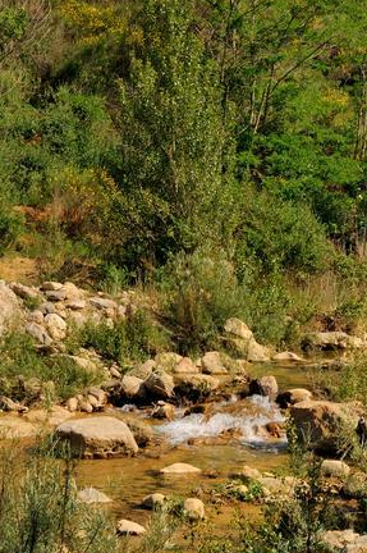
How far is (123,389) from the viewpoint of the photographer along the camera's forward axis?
8.79 metres

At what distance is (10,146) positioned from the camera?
50.4 ft

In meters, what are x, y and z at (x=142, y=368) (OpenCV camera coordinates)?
(-0.43, 0.95, 9.30)

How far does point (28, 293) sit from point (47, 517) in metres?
7.57

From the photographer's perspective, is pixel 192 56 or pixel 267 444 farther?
pixel 192 56

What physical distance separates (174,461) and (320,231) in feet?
24.4

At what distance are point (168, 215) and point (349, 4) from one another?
709 centimetres

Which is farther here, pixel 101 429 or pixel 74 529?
pixel 101 429

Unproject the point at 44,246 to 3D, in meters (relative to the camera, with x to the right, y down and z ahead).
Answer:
(-2.07, -0.45, 13.07)

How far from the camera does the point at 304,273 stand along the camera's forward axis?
1304cm

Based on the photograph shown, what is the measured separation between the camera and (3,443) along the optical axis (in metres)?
6.77

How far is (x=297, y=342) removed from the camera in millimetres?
10966

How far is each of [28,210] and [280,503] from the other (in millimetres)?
10395

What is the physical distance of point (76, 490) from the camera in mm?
3924

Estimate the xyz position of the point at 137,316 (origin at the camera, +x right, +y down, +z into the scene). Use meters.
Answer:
(-0.52, 0.45, 10.06)

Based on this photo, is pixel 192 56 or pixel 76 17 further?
pixel 76 17

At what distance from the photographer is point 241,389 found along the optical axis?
9002 mm

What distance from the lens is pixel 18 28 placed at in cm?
1690

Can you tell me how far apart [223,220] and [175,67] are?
227 centimetres

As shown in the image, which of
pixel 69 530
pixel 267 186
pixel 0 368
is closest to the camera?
pixel 69 530

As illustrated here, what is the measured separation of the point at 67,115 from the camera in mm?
16985

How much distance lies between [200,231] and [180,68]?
2.36 metres

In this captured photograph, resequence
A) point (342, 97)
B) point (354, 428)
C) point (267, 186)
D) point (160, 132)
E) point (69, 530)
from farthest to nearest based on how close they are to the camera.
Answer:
1. point (342, 97)
2. point (267, 186)
3. point (160, 132)
4. point (354, 428)
5. point (69, 530)
